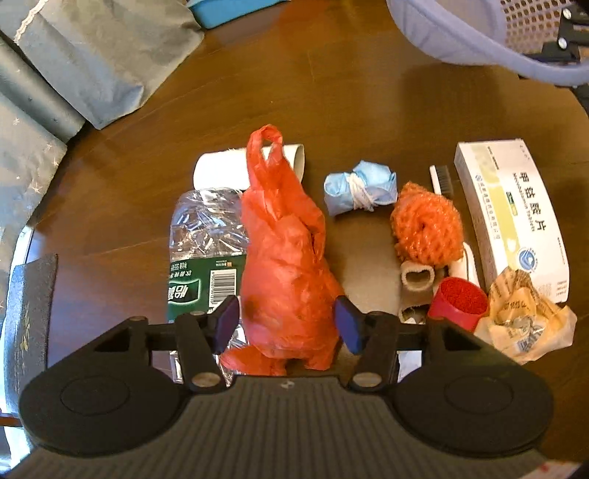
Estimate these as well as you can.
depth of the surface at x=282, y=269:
13.4 cm
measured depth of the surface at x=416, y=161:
23.6 cm
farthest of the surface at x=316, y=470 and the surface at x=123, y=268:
the surface at x=123, y=268
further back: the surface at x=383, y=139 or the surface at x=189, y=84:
the surface at x=189, y=84
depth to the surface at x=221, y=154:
27.7 cm
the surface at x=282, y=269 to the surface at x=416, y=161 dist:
18.0 cm
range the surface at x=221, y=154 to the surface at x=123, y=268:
19.1 cm
